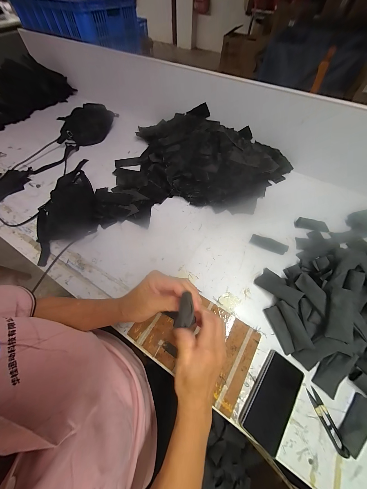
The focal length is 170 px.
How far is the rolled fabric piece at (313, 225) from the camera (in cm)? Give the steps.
Opposite edges: (294, 222), (328, 228)
Real size across the line of sight ≈ 11.7 cm
Apparent size = √((328 - 294)² + (228 - 222)²) = 35 px
Depth = focal length · real size / apparent size = 170 · 11.7 / 35 = 56.8 cm
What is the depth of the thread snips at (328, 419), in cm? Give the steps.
Opposite edges: (308, 387), (347, 458)
Real size across the line of sight ≈ 15.8 cm
Apparent size = √((347 - 308)² + (458 - 387)²) = 81 px
Depth = focal length · real size / apparent size = 170 · 15.8 / 81 = 33.2 cm
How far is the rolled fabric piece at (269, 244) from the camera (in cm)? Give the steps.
Opposite edges: (250, 238), (287, 251)
Real size across the line of sight ≈ 12.0 cm
Apparent size = √((287 - 250)² + (251 - 238)²) = 39 px
Depth = focal length · real size / apparent size = 170 · 12.0 / 39 = 52.3 cm
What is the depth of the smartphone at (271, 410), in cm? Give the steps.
Opposite edges: (286, 359), (256, 442)
Real size across the line of sight ≈ 18.1 cm
Apparent size = √((286 - 256)² + (442 - 359)²) = 88 px
Depth = focal length · real size / apparent size = 170 · 18.1 / 88 = 35.0 cm
